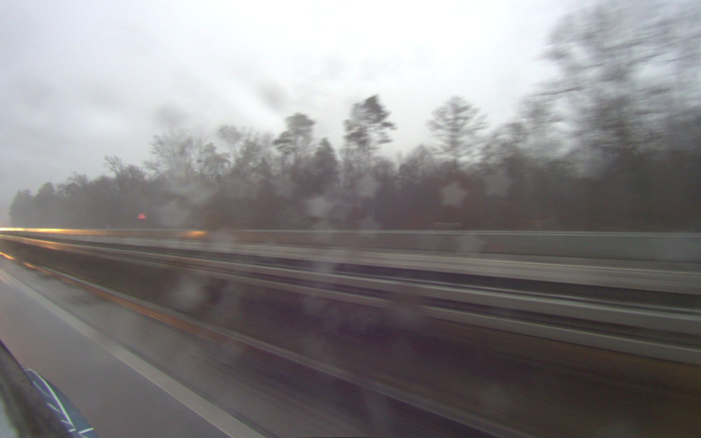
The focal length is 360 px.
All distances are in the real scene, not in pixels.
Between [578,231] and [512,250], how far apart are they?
0.52m

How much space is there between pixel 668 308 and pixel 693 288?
0.33 metres

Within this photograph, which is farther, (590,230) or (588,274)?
(588,274)

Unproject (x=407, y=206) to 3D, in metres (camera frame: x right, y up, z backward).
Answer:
(0.67, 0.12, -3.92)

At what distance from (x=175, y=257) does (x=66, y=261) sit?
355 inches

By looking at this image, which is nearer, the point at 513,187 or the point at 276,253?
the point at 276,253

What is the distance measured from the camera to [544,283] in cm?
358

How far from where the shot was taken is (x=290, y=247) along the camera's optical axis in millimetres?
5235

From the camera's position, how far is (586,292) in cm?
334

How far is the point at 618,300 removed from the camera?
2.98 meters

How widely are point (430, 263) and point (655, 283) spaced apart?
1848 mm

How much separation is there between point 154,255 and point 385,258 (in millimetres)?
6021

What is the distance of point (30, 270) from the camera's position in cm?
1292

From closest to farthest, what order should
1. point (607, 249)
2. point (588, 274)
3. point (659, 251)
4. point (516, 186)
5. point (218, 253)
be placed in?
point (659, 251) → point (607, 249) → point (588, 274) → point (218, 253) → point (516, 186)

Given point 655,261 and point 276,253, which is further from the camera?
point 276,253

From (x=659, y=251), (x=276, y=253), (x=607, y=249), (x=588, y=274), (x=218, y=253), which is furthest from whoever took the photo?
(x=218, y=253)

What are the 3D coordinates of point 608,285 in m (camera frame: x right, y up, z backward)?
(2.23, -0.56, -3.09)

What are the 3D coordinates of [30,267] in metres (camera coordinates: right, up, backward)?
(-11.44, -1.75, -13.24)

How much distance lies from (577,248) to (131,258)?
8.25m

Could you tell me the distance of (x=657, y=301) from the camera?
2.94 m

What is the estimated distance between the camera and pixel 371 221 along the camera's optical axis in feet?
13.9

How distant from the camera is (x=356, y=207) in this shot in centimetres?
456

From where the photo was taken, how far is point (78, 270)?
10776 mm
